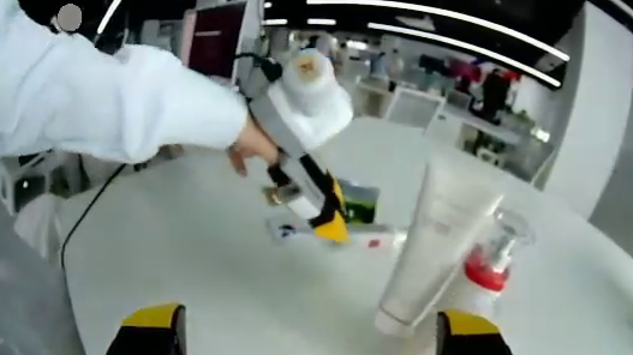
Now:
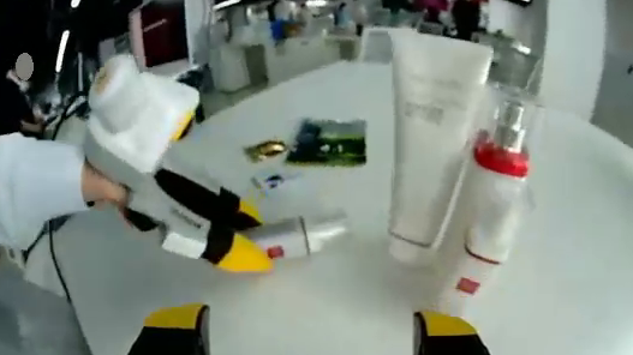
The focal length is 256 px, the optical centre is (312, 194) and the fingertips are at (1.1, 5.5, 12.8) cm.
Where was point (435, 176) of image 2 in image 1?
[429, 274]
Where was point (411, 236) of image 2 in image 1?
[396, 314]
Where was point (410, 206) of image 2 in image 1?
[402, 292]
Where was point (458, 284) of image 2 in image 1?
out of view
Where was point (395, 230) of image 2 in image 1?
[385, 306]
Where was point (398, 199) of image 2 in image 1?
[394, 283]
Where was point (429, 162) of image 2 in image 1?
[428, 263]
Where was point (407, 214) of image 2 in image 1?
[399, 297]
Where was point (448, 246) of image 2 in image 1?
[424, 330]
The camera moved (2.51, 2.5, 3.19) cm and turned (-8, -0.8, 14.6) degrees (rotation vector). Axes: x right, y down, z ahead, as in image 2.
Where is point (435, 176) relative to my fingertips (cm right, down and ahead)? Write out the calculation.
In image 1: (429, 274)
Lens distortion: too large to triangulate
Depth ≈ 15.2 cm
Right of the camera ≈ 7.9 cm
Down from the camera ≈ -1.2 cm
From the fingertips = (right, down, depth) - fingertips = (7.9, -1.2, 15.2) - (1.1, 5.5, 12.8) = (6.8, -6.7, 2.4) cm
If I closed now, would that point be between the fingertips? no
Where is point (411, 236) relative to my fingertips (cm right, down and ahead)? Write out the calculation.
In image 1: (396, 314)
Lens distortion: too large to triangulate
Depth ≈ 19.2 cm
Right of the camera ≈ 7.9 cm
Down from the camera ≈ 3.4 cm
From the fingertips = (right, down, depth) - fingertips = (7.9, 3.4, 19.2) - (1.1, 5.5, 12.8) = (6.8, -2.1, 6.4) cm
If I closed now, would that point be between the fingertips? no
